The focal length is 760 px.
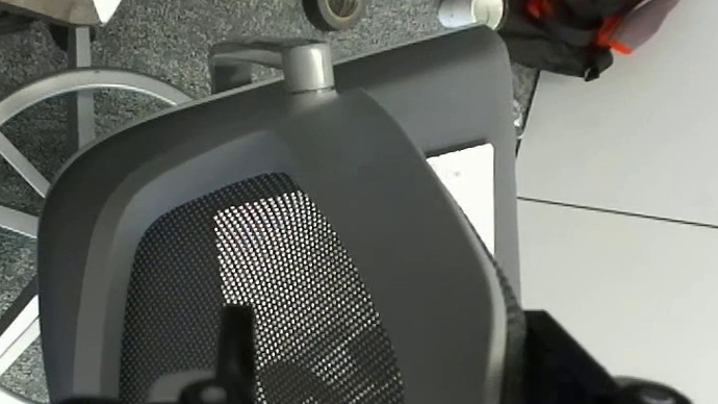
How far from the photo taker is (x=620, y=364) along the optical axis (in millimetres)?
1617

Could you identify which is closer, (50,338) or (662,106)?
(50,338)

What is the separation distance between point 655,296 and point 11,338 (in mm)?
1206

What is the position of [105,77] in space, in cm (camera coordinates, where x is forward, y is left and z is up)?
(102.2, 34.8, 17.2)

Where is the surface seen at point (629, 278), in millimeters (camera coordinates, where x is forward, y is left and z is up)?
(1639, -537, -158)

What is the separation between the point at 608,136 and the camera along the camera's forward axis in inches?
68.58

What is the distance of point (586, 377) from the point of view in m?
0.14

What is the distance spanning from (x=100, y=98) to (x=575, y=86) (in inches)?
42.32

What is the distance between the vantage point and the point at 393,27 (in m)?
1.67

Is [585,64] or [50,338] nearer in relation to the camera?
[50,338]

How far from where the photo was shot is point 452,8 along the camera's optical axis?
1.73 m

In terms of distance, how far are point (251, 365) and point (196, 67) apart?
4.295 ft

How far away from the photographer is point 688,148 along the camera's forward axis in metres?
1.61

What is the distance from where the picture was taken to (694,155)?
1.60 metres

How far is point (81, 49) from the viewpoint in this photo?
112.7 centimetres

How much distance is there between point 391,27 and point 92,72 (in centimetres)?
81.0

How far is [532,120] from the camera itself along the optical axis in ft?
6.22

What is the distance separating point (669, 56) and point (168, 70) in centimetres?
101.6

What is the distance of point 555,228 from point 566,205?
0.06 m

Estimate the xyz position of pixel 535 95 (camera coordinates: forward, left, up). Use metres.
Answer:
(1.898, -0.405, 0.249)
